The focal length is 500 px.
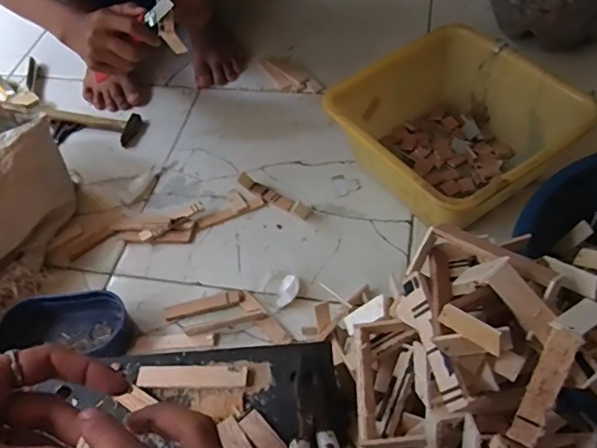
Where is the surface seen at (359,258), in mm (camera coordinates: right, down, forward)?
(80, 46, 659)

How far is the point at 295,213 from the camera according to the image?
71.9 centimetres

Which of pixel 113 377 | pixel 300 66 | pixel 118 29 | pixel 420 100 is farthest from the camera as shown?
pixel 300 66

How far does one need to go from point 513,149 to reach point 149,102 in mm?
616

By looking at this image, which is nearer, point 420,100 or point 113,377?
point 113,377

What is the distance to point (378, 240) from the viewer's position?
2.202 feet

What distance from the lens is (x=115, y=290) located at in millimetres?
678

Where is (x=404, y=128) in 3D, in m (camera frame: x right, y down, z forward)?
(0.163, -0.147, 0.766)

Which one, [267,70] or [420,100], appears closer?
[420,100]

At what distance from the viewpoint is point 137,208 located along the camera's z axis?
76.2cm

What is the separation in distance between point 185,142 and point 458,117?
43.9cm

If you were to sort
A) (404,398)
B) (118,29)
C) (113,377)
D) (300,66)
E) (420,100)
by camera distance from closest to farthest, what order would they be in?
(113,377), (404,398), (118,29), (420,100), (300,66)

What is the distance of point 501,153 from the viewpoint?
72.1 centimetres

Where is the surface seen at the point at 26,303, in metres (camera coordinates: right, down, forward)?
(-0.345, 0.101, 0.641)

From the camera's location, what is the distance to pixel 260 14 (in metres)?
1.011

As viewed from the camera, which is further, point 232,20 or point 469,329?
point 232,20

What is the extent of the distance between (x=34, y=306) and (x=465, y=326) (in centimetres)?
54.3

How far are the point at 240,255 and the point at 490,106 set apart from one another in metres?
0.428

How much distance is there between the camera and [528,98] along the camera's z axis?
670mm

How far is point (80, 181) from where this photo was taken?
816 mm

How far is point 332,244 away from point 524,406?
0.358 meters

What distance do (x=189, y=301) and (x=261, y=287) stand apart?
0.307 feet

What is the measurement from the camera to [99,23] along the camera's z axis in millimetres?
648
